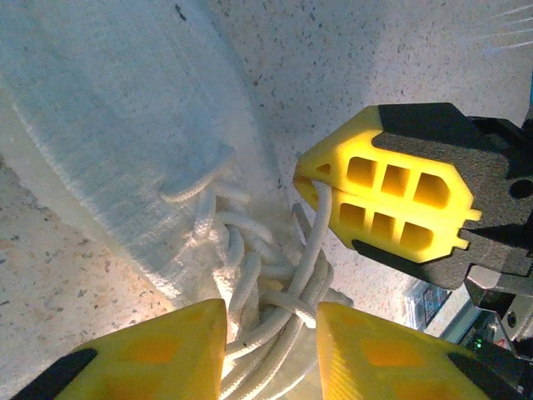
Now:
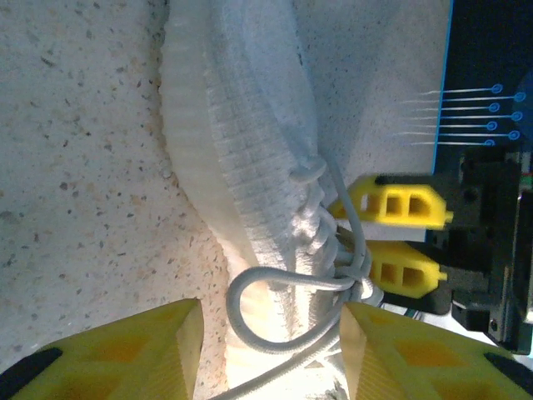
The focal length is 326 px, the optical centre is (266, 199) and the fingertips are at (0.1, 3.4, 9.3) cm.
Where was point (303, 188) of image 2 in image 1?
[187, 204]
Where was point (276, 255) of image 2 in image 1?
[170, 289]
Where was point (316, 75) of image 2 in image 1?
[276, 12]
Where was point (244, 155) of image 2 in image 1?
[85, 179]
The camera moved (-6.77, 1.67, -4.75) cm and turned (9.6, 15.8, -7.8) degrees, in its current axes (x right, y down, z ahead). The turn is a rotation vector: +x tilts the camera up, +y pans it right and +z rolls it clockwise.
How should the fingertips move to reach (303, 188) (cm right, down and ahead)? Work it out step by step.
In image 1: (187, 204)
Lens distortion: small
With the camera's turn undone = (187, 204) rotated by (-9.6, -15.8, 7.8) degrees = (76, 244)
Parallax in x = 76 − 303 = -227 px
Pixels from centre = 76 − 266 = -190 px
Depth = (focal length × move right − pixels from centre × move ahead) / parallax = (326 × (-6.77) − (-190) × (-4.75)) / (-227) = (-2207.02 − 902.5) / (-227) = -3109.52 / (-227) = 13.7 cm
Right of the camera = (x − centre x) × depth / focal length = (303 − 266) × 13.7 / 326 = 1.6 cm
Down from the camera = (y − centre y) × depth / focal length = (188 − 199) × 13.7 / 326 = -0.5 cm
Offset = (right, down, depth) − fingertips = (1.6, -0.5, 13.7) − (0.1, 3.4, 9.3) = (1.5, -3.9, 4.4) cm
Between the fingers? no
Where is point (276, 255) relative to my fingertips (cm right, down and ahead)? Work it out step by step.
In image 1: (170, 289)
Lens distortion: small
With the camera's turn undone = (170, 289) rotated by (-9.6, -15.8, 7.8) degrees = (31, 345)
Parallax in x = 31 − 276 = -245 px
Pixels from centre = 31 − 266 = -235 px
Depth = (focal length × move right − pixels from centre × move ahead) / parallax = (326 × (-6.77) − (-235) × (-4.75)) / (-245) = (-2207.02 − 1116.25) / (-245) = -3323.27 / (-245) = 13.6 cm
Right of the camera = (x − centre x) × depth / focal length = (276 − 266) × 13.6 / 326 = 0.4 cm
Down from the camera = (y − centre y) × depth / focal length = (255 − 199) × 13.6 / 326 = 2.3 cm
Offset = (right, down, depth) − fingertips = (0.4, 2.3, 13.6) − (0.1, 3.4, 9.3) = (0.3, -1.1, 4.3) cm
Between the fingers? no
